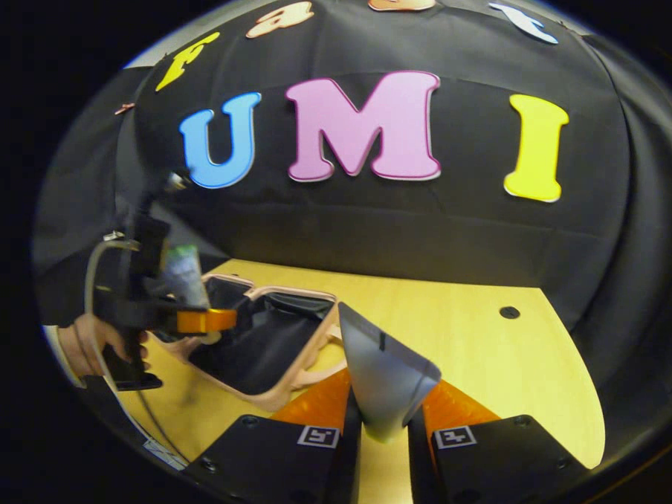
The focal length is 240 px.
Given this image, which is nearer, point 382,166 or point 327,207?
point 382,166

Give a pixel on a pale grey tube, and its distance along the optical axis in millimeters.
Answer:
(383, 378), 70 millimeters

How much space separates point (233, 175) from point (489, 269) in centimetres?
78.8

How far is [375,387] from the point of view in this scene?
0.072m

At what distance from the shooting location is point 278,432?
0.199 feet

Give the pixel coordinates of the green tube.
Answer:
[182,270]

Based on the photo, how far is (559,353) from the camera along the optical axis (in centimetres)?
27.4

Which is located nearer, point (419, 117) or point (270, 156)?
point (419, 117)

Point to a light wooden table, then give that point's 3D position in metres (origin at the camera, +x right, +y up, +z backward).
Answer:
[476, 351], at (0.261, -0.219, -0.360)

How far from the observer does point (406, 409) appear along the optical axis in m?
0.067

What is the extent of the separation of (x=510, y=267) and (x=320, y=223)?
540 mm

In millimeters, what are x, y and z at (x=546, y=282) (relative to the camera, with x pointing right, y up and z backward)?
(600, -97, -486)

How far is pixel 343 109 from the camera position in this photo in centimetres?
46.2

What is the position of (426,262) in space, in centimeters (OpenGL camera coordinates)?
(23.9, -2.9, -60.0)

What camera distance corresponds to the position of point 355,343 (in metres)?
0.077

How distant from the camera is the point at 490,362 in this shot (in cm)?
32.4

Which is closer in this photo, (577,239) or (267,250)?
(577,239)

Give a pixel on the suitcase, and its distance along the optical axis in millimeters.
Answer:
[260, 351], 420 millimeters

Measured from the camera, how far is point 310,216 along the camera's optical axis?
2.099ft

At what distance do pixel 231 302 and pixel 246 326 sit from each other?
0.229 feet

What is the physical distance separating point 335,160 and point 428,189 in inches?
9.12
